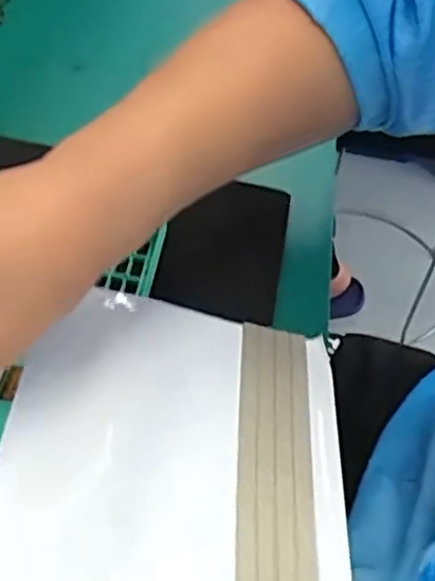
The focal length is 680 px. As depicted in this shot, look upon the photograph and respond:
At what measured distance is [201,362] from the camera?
33.2 cm

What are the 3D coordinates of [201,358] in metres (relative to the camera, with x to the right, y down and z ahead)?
(-0.008, 0.032, 0.333)

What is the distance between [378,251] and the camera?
133.8cm

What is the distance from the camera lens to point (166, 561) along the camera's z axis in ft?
0.880

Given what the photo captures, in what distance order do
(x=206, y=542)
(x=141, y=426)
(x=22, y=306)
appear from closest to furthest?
(x=22, y=306)
(x=206, y=542)
(x=141, y=426)

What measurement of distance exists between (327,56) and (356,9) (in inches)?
0.91

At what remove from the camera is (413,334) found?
52.04 inches

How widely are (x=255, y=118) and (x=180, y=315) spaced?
0.111 meters

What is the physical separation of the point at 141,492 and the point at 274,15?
20.6 cm

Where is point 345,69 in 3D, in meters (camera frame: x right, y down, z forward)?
(0.057, -0.098, 0.296)

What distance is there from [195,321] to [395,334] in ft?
3.428

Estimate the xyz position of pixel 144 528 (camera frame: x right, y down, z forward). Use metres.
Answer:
(-0.029, 0.091, 0.274)

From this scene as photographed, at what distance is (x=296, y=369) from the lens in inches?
13.59

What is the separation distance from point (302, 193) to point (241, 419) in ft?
0.553

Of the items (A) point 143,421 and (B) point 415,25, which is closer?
(B) point 415,25

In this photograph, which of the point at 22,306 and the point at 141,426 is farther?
the point at 141,426

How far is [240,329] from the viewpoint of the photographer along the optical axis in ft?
1.130

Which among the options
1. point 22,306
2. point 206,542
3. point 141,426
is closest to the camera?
point 22,306

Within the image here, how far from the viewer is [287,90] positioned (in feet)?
0.930

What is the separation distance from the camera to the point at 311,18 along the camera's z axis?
11.05 inches

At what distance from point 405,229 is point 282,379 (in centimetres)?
107.4

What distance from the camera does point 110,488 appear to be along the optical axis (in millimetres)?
281
